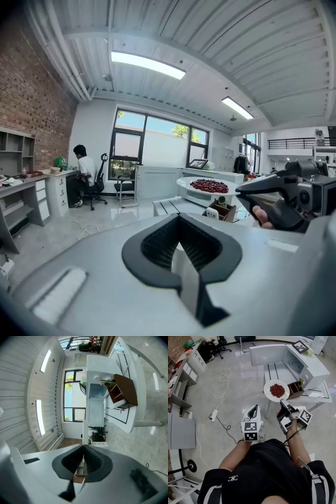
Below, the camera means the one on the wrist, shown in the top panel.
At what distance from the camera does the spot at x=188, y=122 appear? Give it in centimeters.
332.1 cm
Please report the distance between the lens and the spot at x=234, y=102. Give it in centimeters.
159.4 cm
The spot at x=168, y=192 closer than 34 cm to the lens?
No
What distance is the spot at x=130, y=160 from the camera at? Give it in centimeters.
301.4 cm
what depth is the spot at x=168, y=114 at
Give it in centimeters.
292.6 cm
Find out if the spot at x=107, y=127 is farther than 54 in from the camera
Yes
